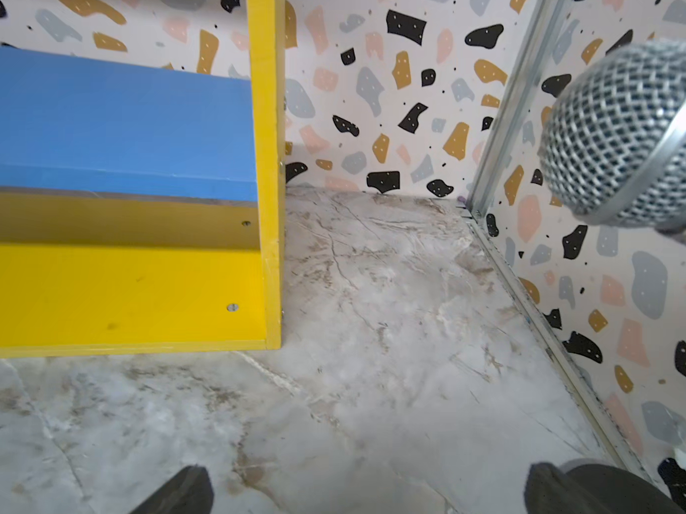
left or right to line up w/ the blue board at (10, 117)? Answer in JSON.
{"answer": "left"}

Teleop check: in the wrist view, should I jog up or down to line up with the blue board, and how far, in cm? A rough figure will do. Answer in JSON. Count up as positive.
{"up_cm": 9}

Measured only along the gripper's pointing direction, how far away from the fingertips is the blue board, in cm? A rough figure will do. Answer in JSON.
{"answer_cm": 16}

